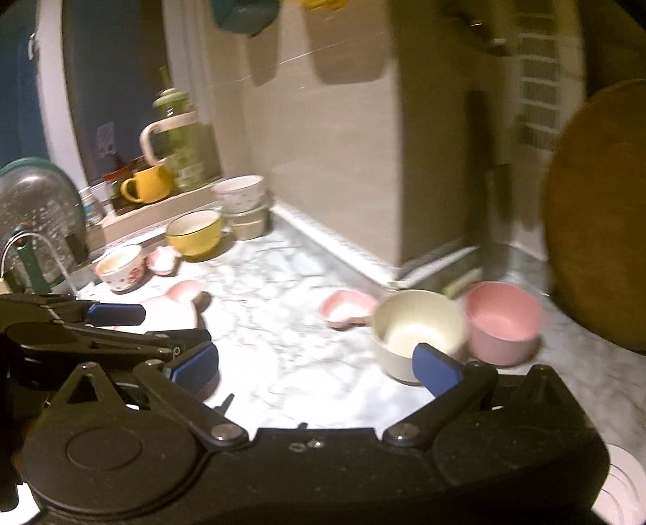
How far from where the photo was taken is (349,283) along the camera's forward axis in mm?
475

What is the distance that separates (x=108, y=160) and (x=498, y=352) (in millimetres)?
846

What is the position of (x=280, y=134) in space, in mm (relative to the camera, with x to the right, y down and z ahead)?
(-69, -263, 520)

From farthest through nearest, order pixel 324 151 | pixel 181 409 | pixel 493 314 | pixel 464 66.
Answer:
pixel 324 151 → pixel 493 314 → pixel 464 66 → pixel 181 409

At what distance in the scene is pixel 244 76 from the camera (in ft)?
1.831

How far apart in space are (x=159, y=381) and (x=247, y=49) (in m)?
0.664

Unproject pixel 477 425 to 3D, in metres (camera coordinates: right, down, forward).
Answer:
(0.035, 0.033, 0.054)

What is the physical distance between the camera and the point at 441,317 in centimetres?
35.3

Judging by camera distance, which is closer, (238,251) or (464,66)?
(464,66)

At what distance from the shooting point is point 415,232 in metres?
0.371

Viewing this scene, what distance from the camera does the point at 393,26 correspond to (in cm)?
22.1

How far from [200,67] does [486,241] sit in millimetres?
722

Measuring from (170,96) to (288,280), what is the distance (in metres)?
0.496

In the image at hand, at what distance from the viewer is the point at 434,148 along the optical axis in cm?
32.3

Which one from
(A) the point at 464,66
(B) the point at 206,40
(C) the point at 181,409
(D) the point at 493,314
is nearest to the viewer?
(C) the point at 181,409

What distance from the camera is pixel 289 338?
404mm

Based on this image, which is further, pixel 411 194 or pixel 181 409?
pixel 411 194

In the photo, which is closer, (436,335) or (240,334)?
(436,335)

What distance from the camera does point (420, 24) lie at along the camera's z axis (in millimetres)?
232

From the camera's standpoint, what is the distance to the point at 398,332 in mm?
388

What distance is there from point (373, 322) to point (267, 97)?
460 mm

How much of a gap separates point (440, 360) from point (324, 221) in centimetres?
42.6

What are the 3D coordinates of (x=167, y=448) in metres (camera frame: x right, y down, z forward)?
(-0.029, 0.034, 0.046)
